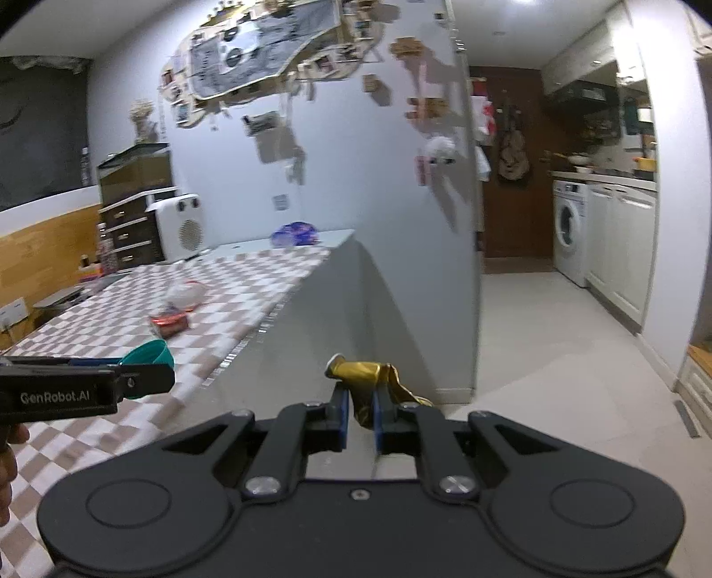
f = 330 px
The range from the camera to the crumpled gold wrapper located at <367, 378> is 5.0 in.
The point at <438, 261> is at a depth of 44.8 in.
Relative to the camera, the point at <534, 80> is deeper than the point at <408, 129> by 53.3 in.
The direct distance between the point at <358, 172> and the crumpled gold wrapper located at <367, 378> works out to 41.6 in.
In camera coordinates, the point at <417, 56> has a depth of 33.5 in.
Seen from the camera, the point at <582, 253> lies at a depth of 84.8 in.
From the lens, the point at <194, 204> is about 40.9 in away.
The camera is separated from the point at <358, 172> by 41.7 in.
